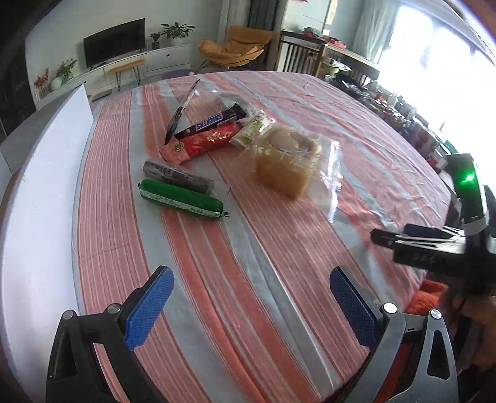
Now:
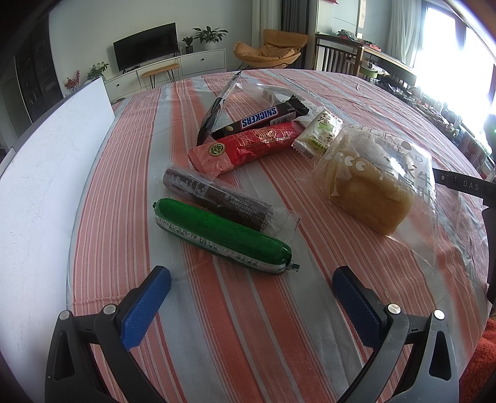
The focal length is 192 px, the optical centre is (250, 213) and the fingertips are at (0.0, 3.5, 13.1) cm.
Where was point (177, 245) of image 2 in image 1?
[155, 208]
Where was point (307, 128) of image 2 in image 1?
[243, 128]
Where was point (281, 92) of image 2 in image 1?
[230, 98]
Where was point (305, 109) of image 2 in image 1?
[243, 113]
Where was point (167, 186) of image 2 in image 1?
[146, 172]
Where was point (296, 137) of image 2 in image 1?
[233, 135]
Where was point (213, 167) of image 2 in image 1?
[177, 158]
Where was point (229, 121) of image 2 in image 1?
[188, 125]
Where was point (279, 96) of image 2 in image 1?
[227, 102]
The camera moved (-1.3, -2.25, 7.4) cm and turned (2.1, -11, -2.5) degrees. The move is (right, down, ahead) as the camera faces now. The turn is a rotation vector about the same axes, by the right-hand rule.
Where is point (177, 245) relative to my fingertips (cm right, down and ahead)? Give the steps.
In image 1: (155, 208)
Lens distortion: too large to triangulate
Depth by eye ≈ 11.9 cm
Right of the camera ≈ -4.8 cm
Down from the camera ≈ 2.1 cm
Offset = (right, down, depth) − fingertips = (-4.8, 2.1, 11.9) − (0.0, 3.5, 13.1) = (-4.8, -1.4, -1.2) cm
Would the fingertips close on that exact spot? maybe
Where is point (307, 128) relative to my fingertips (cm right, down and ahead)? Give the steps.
In image 1: (243, 128)
Lens distortion: too large to triangulate
Depth by eye ≈ 16.3 cm
Right of the camera ≈ 5.4 cm
Down from the camera ≈ -8.1 cm
Offset = (right, down, depth) − fingertips = (5.4, -8.1, 16.3) − (0.0, 3.5, 13.1) = (5.4, -11.6, 3.2) cm
Would the fingertips close on that exact spot? no
